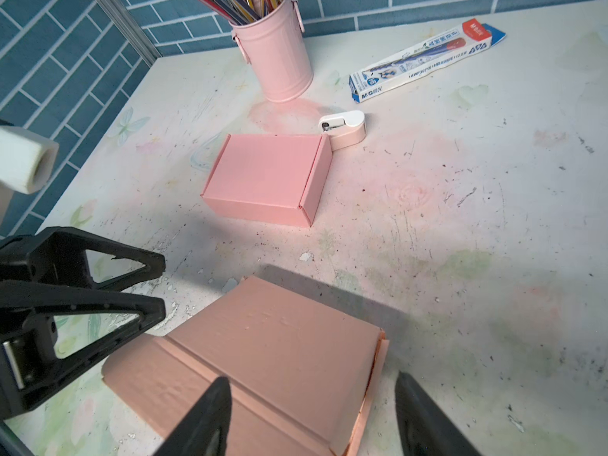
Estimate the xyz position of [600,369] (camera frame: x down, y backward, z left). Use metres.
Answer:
(0.102, -0.193, -0.229)

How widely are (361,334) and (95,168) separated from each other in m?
0.630

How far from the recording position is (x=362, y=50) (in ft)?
1.478

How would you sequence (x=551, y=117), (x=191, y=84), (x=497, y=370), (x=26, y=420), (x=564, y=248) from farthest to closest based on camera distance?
(x=191, y=84), (x=26, y=420), (x=551, y=117), (x=564, y=248), (x=497, y=370)

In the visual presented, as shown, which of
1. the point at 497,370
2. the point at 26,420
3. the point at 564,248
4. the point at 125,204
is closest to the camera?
the point at 497,370

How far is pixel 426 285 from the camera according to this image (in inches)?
10.17

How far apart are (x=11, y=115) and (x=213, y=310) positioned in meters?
0.634

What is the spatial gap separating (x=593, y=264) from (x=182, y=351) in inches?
13.63

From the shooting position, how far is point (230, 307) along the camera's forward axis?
232mm

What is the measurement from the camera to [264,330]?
0.208 metres

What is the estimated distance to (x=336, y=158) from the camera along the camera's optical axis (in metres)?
0.365

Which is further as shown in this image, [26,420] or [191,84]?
[191,84]

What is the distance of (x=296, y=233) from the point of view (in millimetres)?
333

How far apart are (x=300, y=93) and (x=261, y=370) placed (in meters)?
0.408

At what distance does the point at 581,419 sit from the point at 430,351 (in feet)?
0.347

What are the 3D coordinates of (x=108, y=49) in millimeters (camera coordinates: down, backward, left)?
(-404, -665, 473)

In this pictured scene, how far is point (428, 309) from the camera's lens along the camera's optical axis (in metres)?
0.248

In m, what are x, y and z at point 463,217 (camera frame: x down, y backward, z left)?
(-0.010, -0.277, -0.170)

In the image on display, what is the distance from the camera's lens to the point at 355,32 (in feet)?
1.571

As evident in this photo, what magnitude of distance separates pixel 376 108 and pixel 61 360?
41.0cm

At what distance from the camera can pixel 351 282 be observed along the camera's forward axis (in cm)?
28.3

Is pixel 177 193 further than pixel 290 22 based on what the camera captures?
Yes
